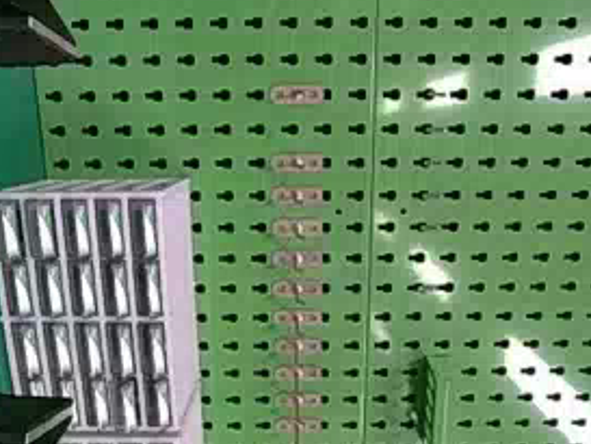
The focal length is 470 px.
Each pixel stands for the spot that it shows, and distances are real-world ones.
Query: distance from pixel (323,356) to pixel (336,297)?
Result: 10.5 centimeters
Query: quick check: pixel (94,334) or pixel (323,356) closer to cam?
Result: pixel (94,334)
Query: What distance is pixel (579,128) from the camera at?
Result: 69.5 centimeters
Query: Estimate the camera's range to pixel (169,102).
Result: 68.9 centimeters
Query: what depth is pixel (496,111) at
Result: 69.0 centimeters
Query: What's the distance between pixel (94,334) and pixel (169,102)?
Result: 34.1 centimeters
